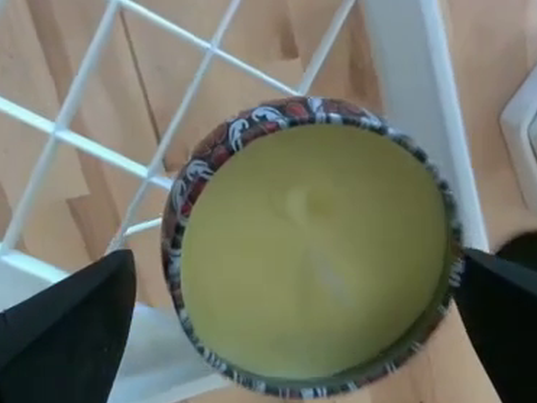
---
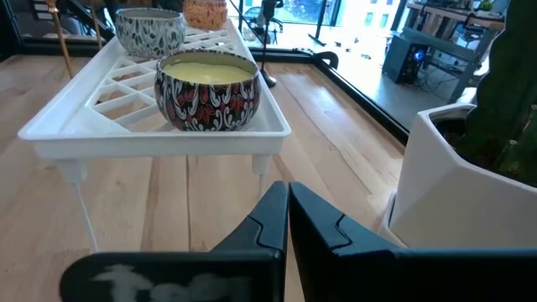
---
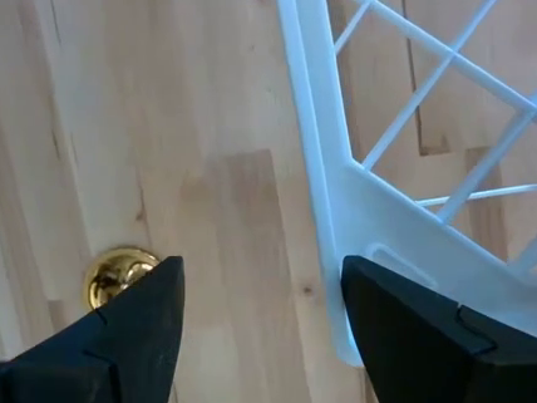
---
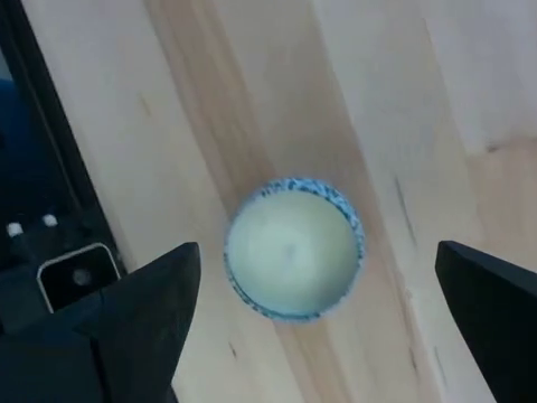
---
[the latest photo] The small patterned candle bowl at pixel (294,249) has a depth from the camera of 15.4 centimetres.
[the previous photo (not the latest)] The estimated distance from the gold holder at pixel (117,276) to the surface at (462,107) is 24.0 centimetres.
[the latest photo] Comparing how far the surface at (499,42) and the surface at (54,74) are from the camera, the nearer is the surface at (499,42).
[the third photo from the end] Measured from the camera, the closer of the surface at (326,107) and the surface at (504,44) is the surface at (504,44).
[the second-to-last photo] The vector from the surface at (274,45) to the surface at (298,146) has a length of 6.2 centimetres.
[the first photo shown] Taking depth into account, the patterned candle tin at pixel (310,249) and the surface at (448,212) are 3.0 centimetres apart.
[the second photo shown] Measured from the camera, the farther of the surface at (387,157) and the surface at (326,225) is the surface at (387,157).
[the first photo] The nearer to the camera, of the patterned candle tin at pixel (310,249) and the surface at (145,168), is the patterned candle tin at pixel (310,249).
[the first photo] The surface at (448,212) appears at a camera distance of 10.0 centimetres.
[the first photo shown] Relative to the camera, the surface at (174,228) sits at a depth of 9.2 centimetres.
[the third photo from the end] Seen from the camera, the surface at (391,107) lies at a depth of 274.7 centimetres.
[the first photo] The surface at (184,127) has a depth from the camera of 26.2 centimetres.
